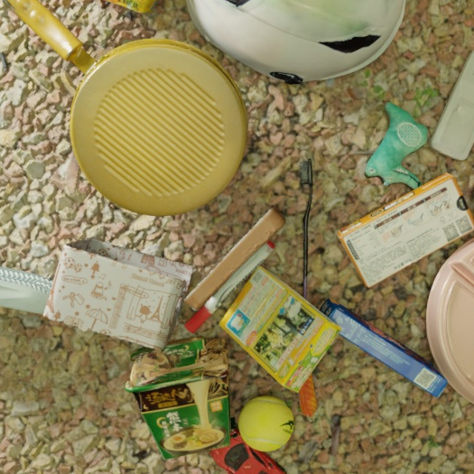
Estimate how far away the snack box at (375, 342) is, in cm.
97.3
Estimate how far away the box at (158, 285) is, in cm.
90.4
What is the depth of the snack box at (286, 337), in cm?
94.3
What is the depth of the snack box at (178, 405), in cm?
95.4
